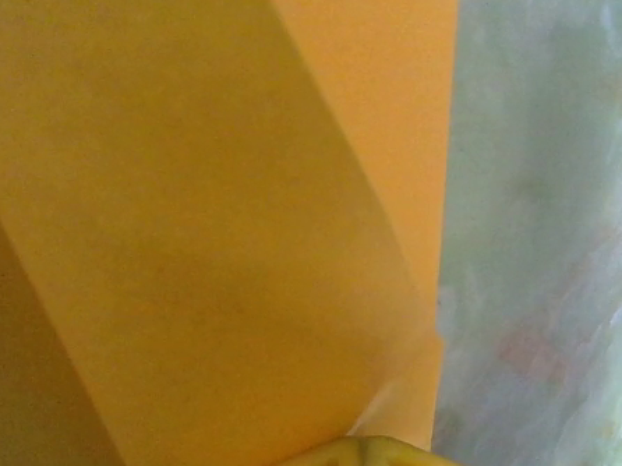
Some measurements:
1. Let me know how far beyond the spot at pixel (214, 261) the spot at pixel (458, 339) sits along the viewing direction.
A. 4.8 cm
B. 15.0 cm
C. 8.5 cm
D. 2.7 cm
A.
2. What's nearer the camera in this picture, the spot at pixel (511, 327) or the spot at pixel (209, 29)?
A. the spot at pixel (511, 327)
B. the spot at pixel (209, 29)
B.
3. Taking depth into account, what's the distance between the spot at pixel (314, 424) and the spot at pixel (511, 327)?
A. 4.1 cm
B. 6.8 cm
C. 2.5 cm
D. 11.1 cm
B.
4. Looking at this photo, what's the depth of the spot at pixel (314, 424)?
A. 4.5 cm
B. 8.2 cm
B.
5. Estimate how far the spot at pixel (304, 159) lies from the spot at pixel (214, 261) in the physical scene. (in centimetres)
1.7 cm
6. Check whether the distance from the camera to the spot at pixel (453, 325) is below 5 cm.
A. Yes
B. No
B.
7. Estimate the true distance between the spot at pixel (209, 29) and the spot at pixel (453, 325).
A. 7.6 cm
B. 3.7 cm
C. 1.8 cm
D. 15.8 cm
A.
8. Along the viewing direction, how far away is the spot at pixel (304, 159)?
A. 0.8 cm
B. 1.6 cm
C. 7.0 cm
D. 3.4 cm
C.
